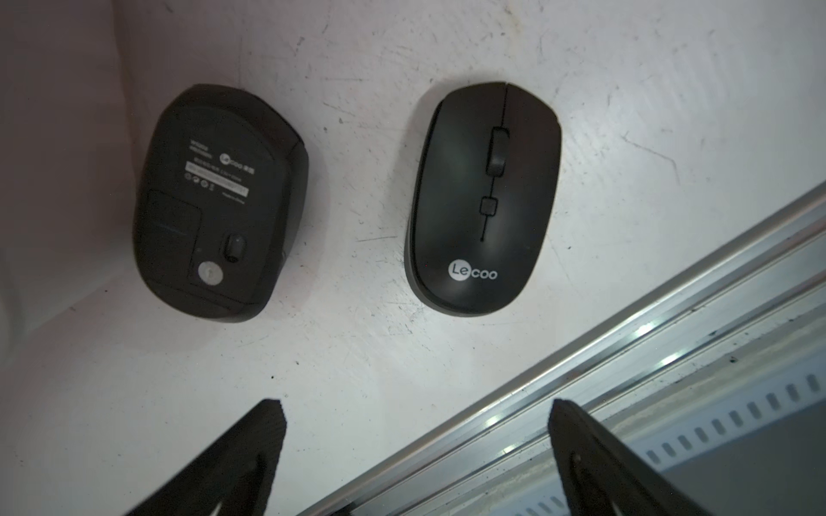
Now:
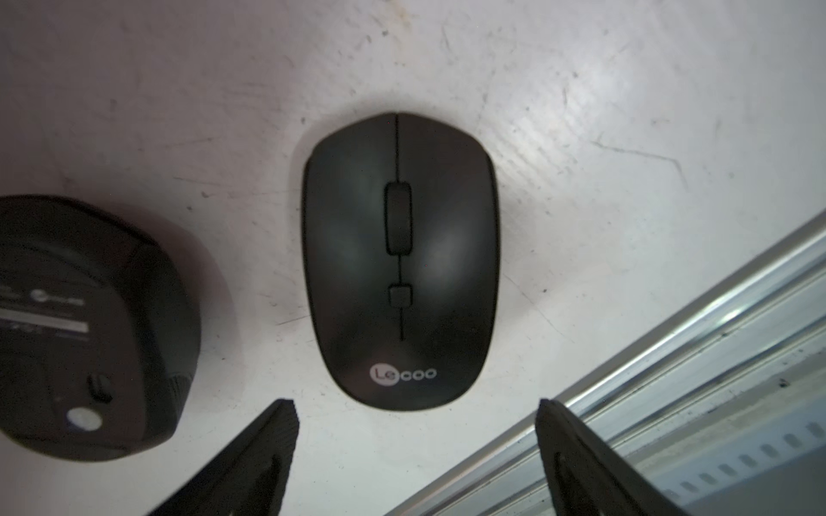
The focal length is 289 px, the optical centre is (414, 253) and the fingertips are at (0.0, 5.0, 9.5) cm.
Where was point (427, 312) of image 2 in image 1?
[502, 225]
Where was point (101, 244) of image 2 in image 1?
[278, 132]
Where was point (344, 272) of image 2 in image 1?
[452, 181]
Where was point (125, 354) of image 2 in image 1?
[265, 221]
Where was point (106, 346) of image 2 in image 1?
[254, 211]
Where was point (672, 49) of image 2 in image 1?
[679, 83]
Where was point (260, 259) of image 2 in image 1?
[364, 181]
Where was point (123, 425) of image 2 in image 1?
[236, 286]
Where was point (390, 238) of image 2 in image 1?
[490, 163]
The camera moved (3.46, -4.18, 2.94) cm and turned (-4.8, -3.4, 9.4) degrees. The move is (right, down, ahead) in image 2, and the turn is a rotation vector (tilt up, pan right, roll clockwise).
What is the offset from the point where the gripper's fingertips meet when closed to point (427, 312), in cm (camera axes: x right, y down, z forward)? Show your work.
Same point in image 1: (502, 225)
Lens distortion: small
Without the rotation = (502, 225) rotated by (4.8, 3.4, -9.4) degrees = (514, 184)
Disparity in y = 184 - 312 = -128 px
Pixels from centre = 184 - 253 = -69 px
Depth = (focal length × move down - pixels from centre × move ahead) / disparity = (289 × (-4.18) - (-69) × 2.94) / (-128) = (-1208.02 - (-202.86)) / (-128) = -1005.16 / (-128) = 7.9 cm
Right of the camera = (x - centre x) × depth / focal length = (427 - 414) × 7.9 / 289 = 0.4 cm
Down from the camera = (y - centre y) × depth / focal length = (312 - 253) × 7.9 / 289 = 1.6 cm
From the fingertips = (right, down, depth) - fingertips = (0.4, 1.6, 7.9) - (0.0, 5.0, 9.5) = (0.4, -3.4, -1.6) cm
Is that point where the fingertips would close? no
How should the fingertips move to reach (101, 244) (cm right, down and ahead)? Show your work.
Same point in image 1: (278, 132)
Lens distortion: small
Without the rotation = (278, 132) rotated by (4.8, 3.4, -9.4) degrees = (274, 130)
Disparity in x = 274 - 101 = 173 px
Pixels from centre = 274 - 414 = -140 px
Depth = (focal length × move right - pixels from centre × move ahead) / disparity = (289 × 3.46 - (-140) × 2.94) / 173 = (999.94 - (-411.6)) / 173 = 1411.54 / 173 = 8.2 cm
Right of the camera = (x - centre x) × depth / focal length = (101 - 414) × 8.2 / 289 = -8.9 cm
Down from the camera = (y - centre y) × depth / focal length = (244 - 253) × 8.2 / 289 = -0.3 cm
From the fingertips = (right, down, depth) - fingertips = (-8.9, -0.3, 8.2) - (0.0, 5.0, 9.5) = (-8.9, -5.3, -1.3) cm
Is that point where the fingertips would close? no
